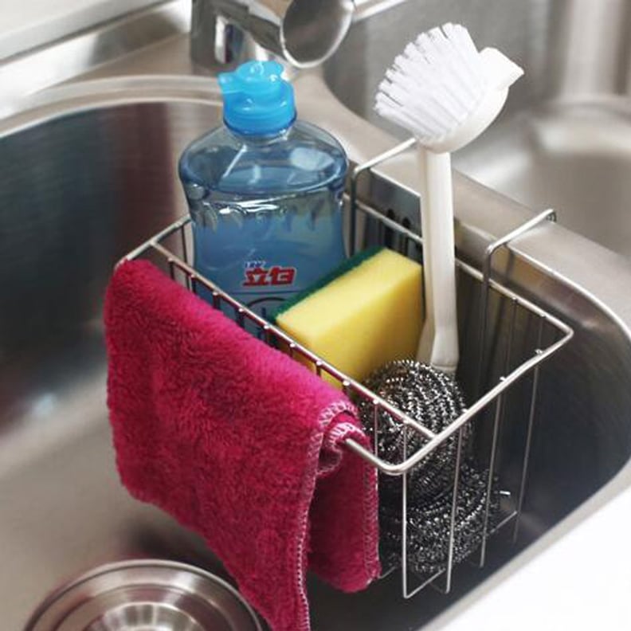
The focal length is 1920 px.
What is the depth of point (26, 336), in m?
1.142
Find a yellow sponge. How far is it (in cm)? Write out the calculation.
Location: (360, 314)
Opposite edges: (296, 339), (421, 288)
Span in the image = √((421 - 296)² + (339 - 288)²) = 135 px
True span ≈ 6.6 cm
Distance from the camera = focal length × true span / span in the image = 1920 × 6.6 / 135 = 93.9 cm
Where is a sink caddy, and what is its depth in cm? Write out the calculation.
Location: (484, 371)
Opposite edges: (187, 218), (525, 495)
Span in the image = √((525 - 187)² + (495 - 218)²) = 437 px
True span ≈ 22.6 cm
Distance from the camera = focal length × true span / span in the image = 1920 × 22.6 / 437 = 99.3 cm
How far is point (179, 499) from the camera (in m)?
1.000
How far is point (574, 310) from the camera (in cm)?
94.4
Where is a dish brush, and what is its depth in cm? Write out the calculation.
Location: (442, 127)
Opposite edges: (435, 366), (447, 24)
Span in the image = √((447 - 435)² + (366 - 24)²) = 342 px
True span ≈ 16.0 cm
Distance from the camera = focal length × true span / span in the image = 1920 × 16.0 / 342 = 89.8 cm
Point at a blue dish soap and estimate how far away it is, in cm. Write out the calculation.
Location: (263, 193)
Opposite edges: (256, 61), (270, 310)
Span in the image = √((270 - 256)² + (310 - 61)²) = 249 px
True span ≈ 12.7 cm
Distance from the camera = focal length × true span / span in the image = 1920 × 12.7 / 249 = 97.9 cm
